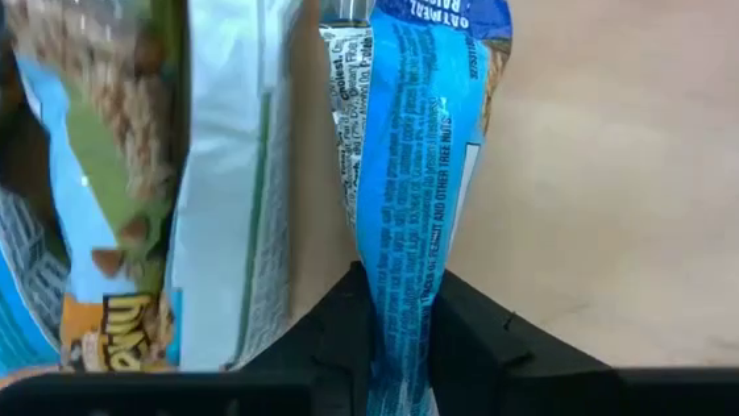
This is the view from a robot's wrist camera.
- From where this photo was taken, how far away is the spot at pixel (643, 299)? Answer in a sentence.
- From the lens, the spot at pixel (643, 299) is about 11.4 centimeters away.
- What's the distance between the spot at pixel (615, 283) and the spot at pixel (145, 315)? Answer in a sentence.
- Taking depth into account, the spot at pixel (615, 283) and the spot at pixel (145, 315) are 12.0 centimeters apart.
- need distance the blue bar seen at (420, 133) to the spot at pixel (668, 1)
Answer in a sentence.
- The Euclidean distance from the blue bar seen at (420, 133) to the spot at pixel (668, 1) measures 6.9 centimeters.
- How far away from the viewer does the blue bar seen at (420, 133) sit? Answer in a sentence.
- The distance between the camera and the blue bar seen at (420, 133) comes out to 7.8 centimeters.
